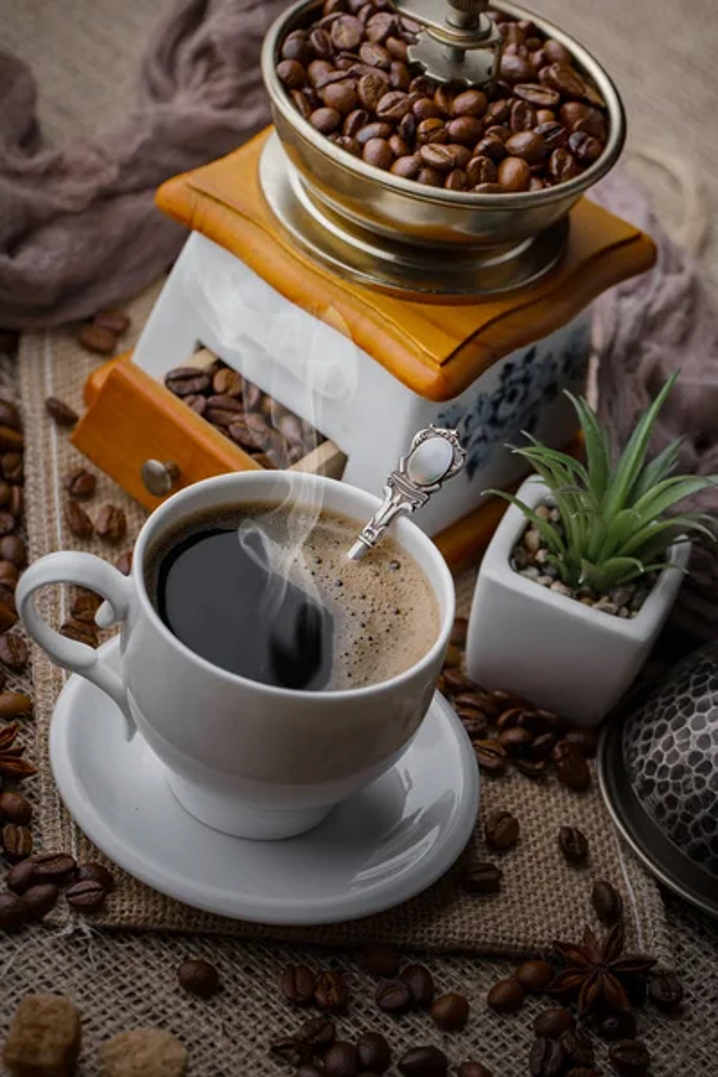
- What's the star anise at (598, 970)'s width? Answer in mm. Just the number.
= 32
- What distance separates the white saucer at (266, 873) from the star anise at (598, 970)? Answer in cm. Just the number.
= 11.0
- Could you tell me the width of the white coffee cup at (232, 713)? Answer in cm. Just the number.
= 10.0
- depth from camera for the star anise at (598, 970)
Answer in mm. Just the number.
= 697
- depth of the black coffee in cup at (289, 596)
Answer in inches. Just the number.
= 25.9
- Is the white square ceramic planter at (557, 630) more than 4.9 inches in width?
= nope
